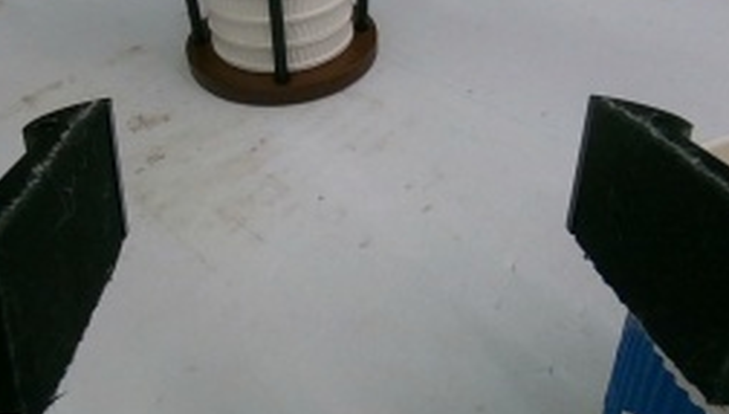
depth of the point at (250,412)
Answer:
About 198 mm
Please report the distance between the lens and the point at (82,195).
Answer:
About 85 mm
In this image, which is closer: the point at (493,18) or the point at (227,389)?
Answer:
The point at (227,389)
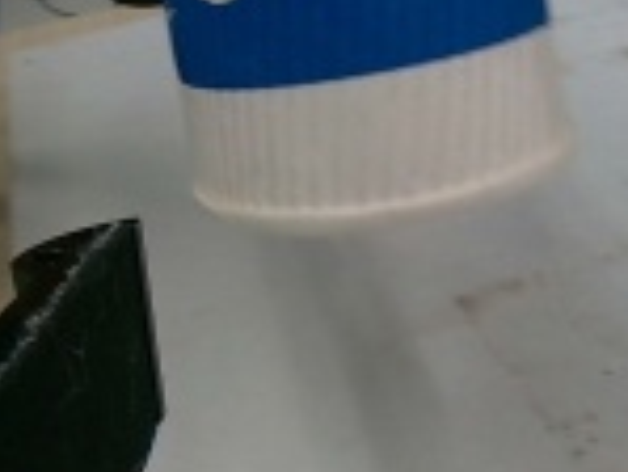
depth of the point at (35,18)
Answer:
About 2184 mm
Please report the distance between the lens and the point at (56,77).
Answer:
About 495 mm
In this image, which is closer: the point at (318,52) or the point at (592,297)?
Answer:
The point at (318,52)
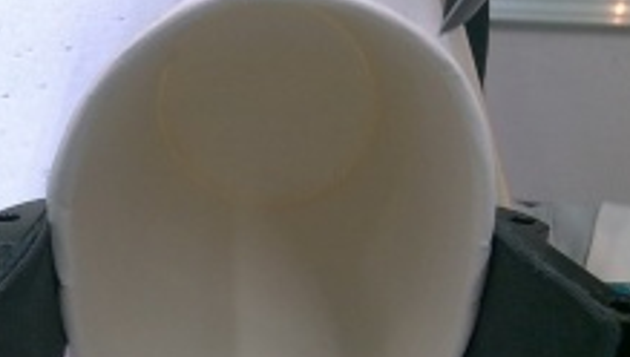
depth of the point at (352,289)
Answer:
About 128 mm
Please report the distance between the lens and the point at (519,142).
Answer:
About 1112 mm
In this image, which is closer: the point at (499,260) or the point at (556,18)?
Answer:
The point at (499,260)
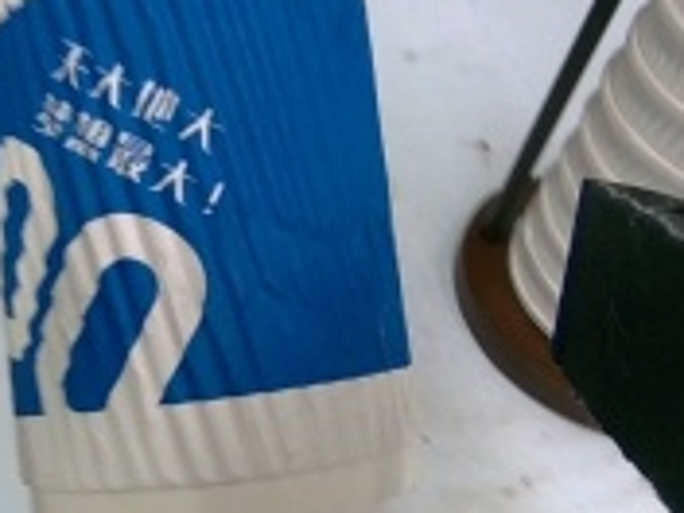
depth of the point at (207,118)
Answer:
About 99 mm
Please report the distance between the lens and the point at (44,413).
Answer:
About 107 mm
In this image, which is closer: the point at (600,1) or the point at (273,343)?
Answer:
The point at (273,343)
